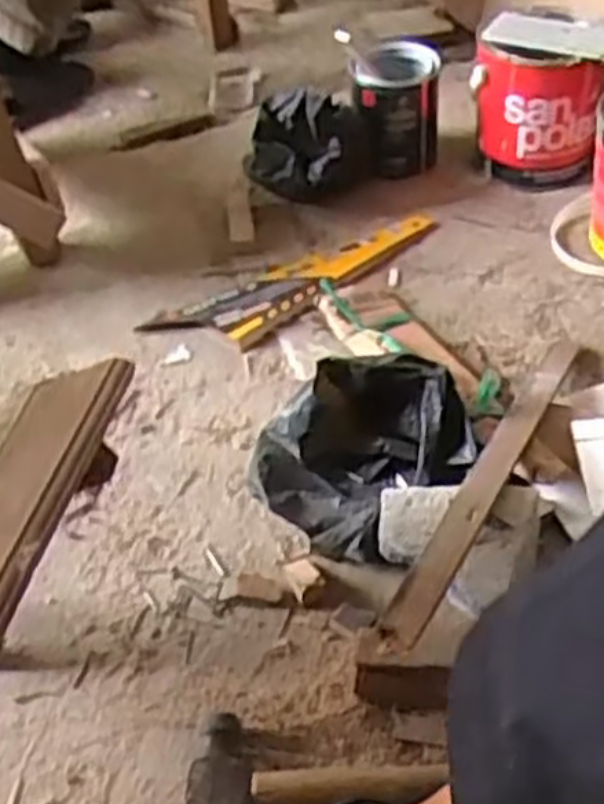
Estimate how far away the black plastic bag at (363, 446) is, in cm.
87.0
